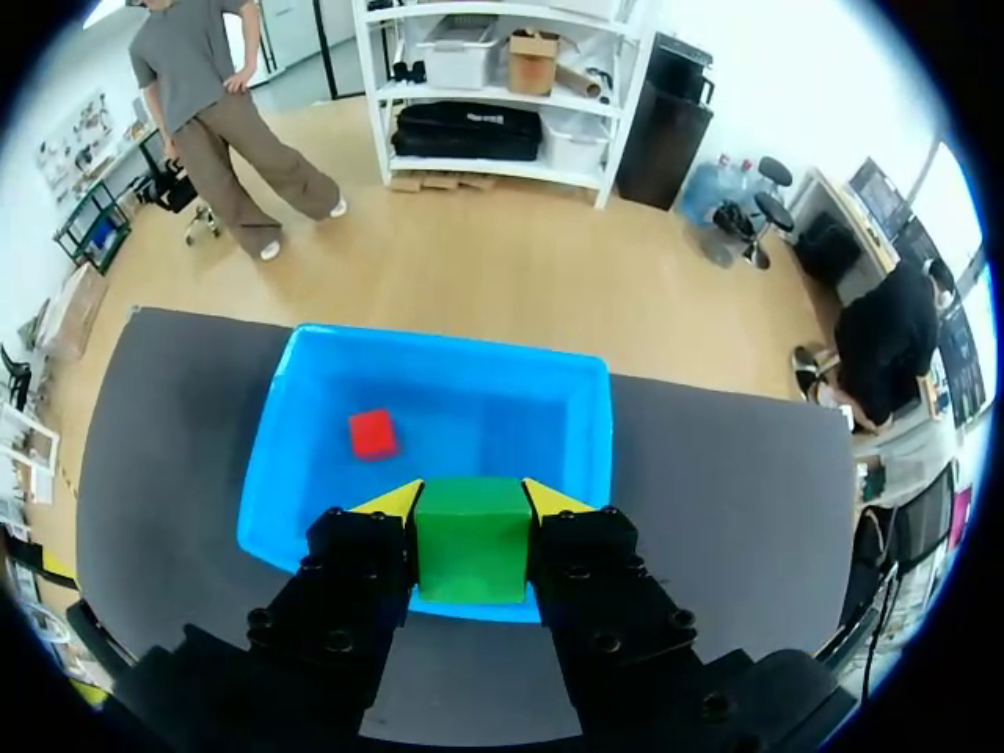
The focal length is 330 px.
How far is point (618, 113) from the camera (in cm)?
97.4
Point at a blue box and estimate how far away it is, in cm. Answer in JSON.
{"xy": [316, 408], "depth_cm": 24.5}
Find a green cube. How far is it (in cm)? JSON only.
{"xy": [468, 538], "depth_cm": 8.5}
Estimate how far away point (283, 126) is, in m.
2.02
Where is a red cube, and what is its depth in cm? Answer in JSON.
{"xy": [372, 435], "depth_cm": 22.4}
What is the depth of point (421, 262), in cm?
127.0
